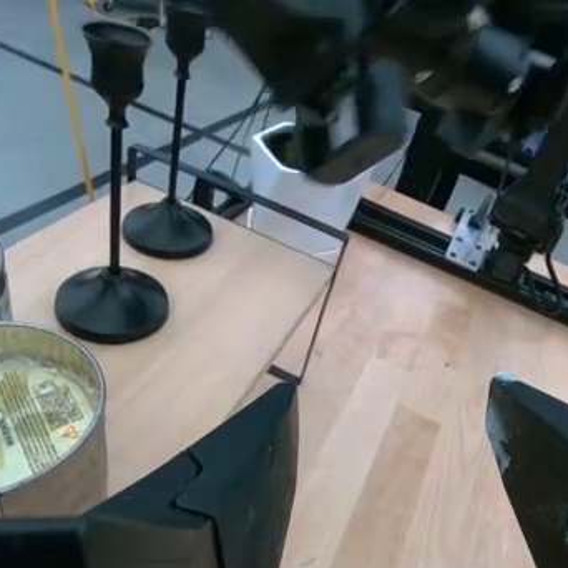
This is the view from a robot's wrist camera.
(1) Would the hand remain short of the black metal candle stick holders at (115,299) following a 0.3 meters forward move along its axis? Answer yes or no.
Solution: no
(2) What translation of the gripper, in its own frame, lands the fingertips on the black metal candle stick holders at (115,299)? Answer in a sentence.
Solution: Using the gripper's own axes, the move from the fingertips to the black metal candle stick holders at (115,299) is 150 millimeters to the left, 55 millimeters down and 216 millimeters forward.
